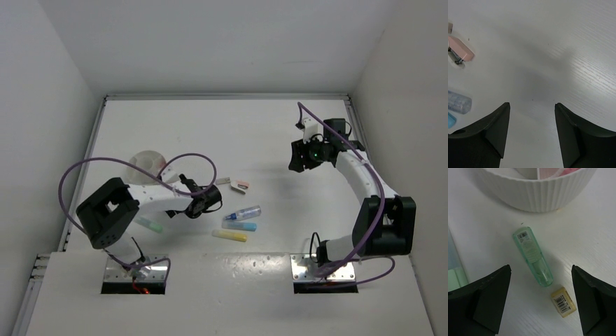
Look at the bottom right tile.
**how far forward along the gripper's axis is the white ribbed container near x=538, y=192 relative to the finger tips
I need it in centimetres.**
4.0 cm.

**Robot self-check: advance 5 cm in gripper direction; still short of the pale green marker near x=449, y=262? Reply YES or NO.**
NO.

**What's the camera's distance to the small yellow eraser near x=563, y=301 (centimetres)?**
18.2 cm.

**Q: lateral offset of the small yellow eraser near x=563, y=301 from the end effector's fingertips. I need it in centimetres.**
Right: 2.9 cm.

